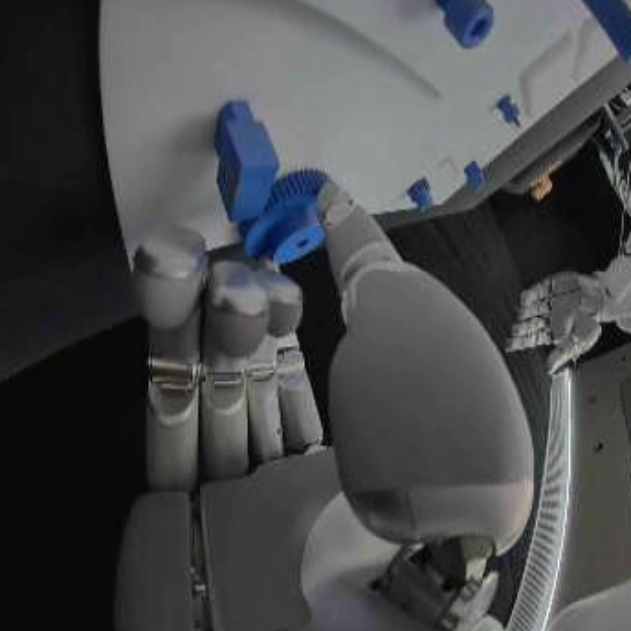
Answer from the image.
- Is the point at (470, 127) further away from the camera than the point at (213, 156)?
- yep
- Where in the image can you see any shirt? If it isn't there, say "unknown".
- unknown
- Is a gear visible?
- yep
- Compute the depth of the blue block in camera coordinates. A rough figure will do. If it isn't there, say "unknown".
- about 2 inches
